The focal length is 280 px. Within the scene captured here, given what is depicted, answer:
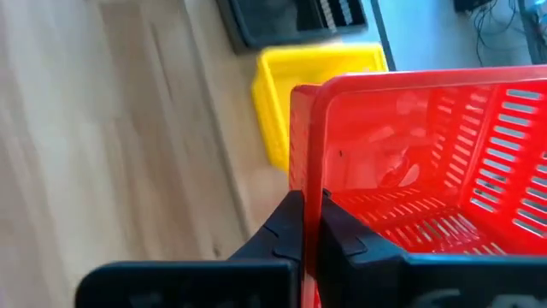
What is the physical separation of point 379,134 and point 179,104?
221 millimetres

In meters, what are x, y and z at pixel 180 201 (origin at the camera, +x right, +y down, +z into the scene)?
(-0.106, 0.050, 0.302)

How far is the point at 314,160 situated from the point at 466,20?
3235 millimetres

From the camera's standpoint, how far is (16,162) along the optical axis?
0.239m

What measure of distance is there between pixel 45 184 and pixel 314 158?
0.909ft

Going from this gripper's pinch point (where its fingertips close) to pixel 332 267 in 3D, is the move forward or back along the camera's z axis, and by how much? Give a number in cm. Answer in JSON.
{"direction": "back", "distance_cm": 3.7}

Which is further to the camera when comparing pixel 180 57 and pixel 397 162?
pixel 180 57

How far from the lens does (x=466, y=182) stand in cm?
19.4

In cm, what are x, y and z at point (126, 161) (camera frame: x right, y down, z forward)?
(-15.4, 0.6, 28.0)

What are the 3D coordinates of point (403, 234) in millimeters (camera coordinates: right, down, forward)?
(79, 50, 174)

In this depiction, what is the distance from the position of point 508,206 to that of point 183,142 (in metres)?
0.289

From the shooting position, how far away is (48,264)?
243 millimetres

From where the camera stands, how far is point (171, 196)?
0.978 feet

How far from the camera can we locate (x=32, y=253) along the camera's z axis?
238mm

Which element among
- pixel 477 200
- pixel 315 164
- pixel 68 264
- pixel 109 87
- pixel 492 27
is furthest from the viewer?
pixel 492 27

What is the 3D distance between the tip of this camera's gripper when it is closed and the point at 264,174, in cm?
24.7

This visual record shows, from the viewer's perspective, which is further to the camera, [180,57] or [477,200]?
[180,57]

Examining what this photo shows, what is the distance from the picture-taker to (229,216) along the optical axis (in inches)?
12.89

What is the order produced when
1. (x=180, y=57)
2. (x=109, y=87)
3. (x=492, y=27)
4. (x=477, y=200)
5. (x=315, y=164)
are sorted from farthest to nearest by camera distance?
(x=492, y=27), (x=180, y=57), (x=109, y=87), (x=477, y=200), (x=315, y=164)

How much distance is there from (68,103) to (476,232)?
0.349 meters

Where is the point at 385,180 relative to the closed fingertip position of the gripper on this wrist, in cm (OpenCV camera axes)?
(6.6, 0.0, 9.0)

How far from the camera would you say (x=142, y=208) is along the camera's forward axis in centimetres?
28.3

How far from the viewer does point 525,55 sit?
107.02 inches

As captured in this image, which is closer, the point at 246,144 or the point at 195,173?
the point at 195,173

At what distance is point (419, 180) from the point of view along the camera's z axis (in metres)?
0.201

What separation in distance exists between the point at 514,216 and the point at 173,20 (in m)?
0.359

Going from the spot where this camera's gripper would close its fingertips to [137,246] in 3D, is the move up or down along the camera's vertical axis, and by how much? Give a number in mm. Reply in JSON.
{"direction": "down", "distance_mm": 73}
